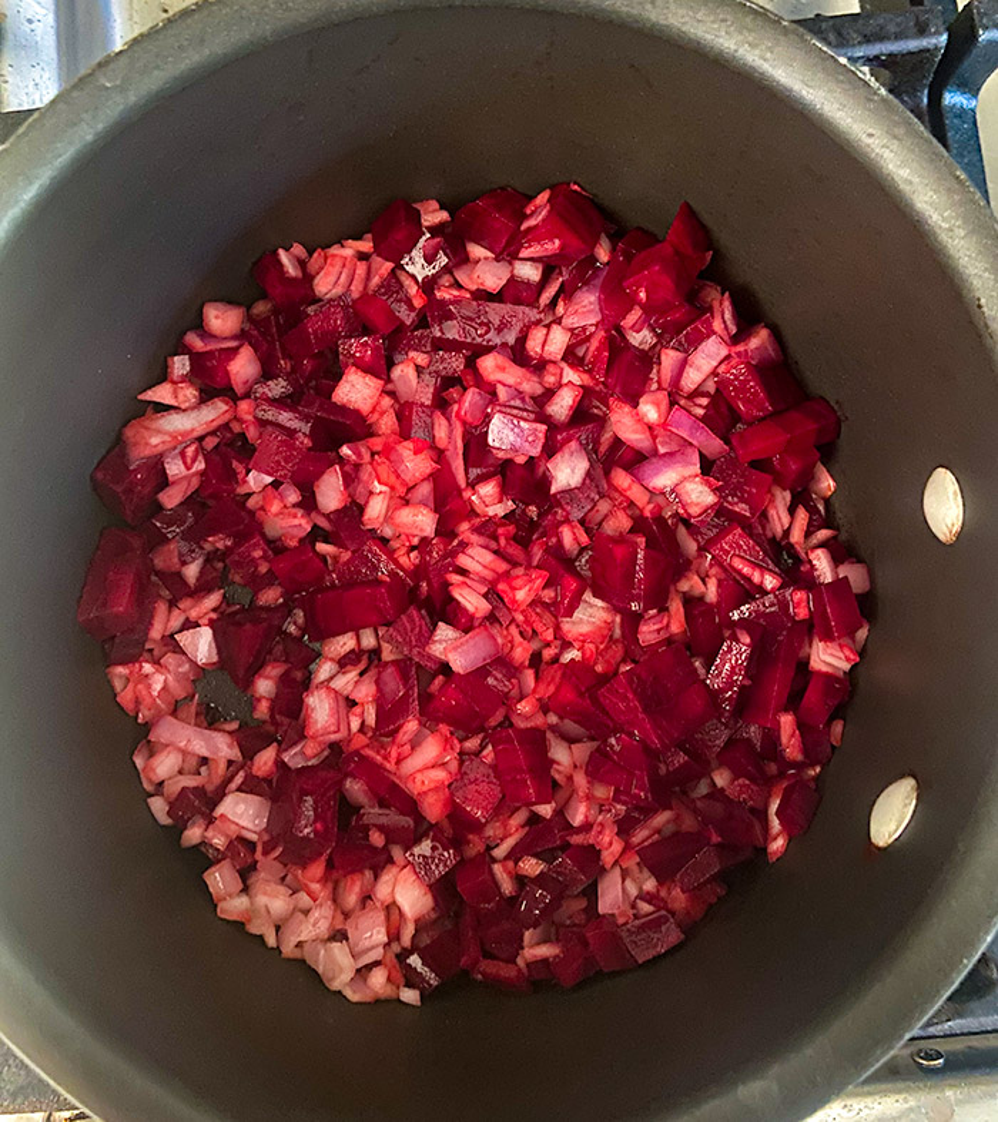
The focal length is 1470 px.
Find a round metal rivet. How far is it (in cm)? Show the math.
Pixel: (944, 505)
Endpoints: (940, 468), (948, 545)
Span in the image = sqrt((948 - 940)^2 + (545 - 468)^2) = 77 px
Physical span: about 1.5 cm
Depth = focal length * physical span / span in the image = 1470 * 1.5 / 77 = 28.6 cm
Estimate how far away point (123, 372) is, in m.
0.318
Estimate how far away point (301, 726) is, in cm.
32.6
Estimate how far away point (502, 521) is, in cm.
33.1
